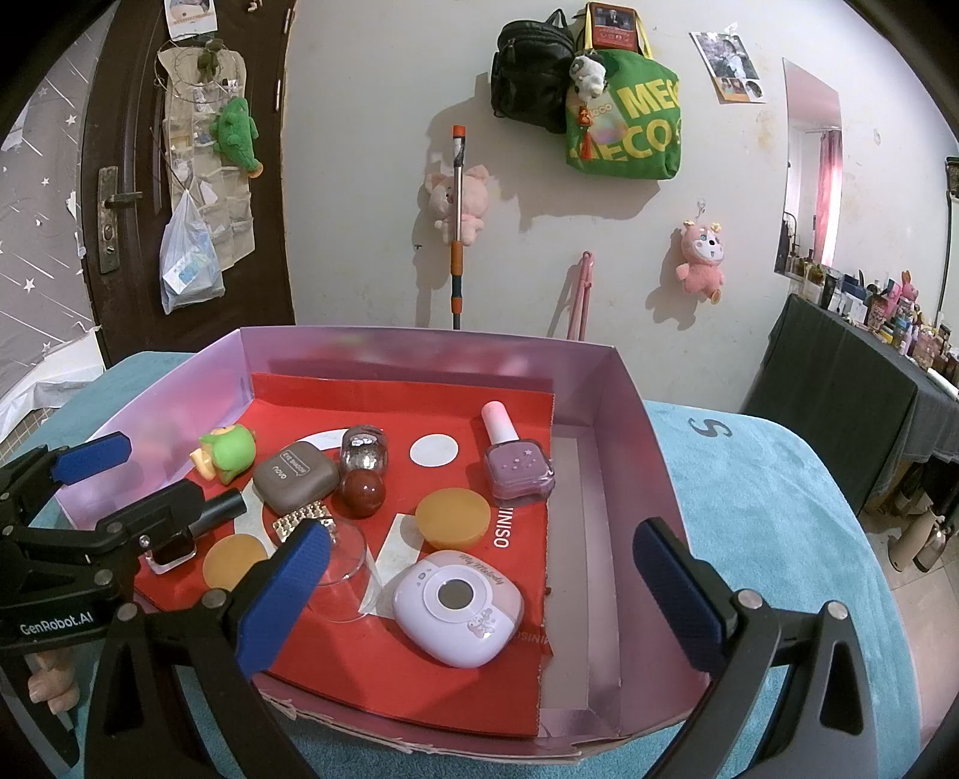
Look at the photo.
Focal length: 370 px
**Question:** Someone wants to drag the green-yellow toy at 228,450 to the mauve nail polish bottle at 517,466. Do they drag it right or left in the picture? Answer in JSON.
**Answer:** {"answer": "right"}

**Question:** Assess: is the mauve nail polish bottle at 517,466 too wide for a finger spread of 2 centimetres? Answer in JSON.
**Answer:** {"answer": true}

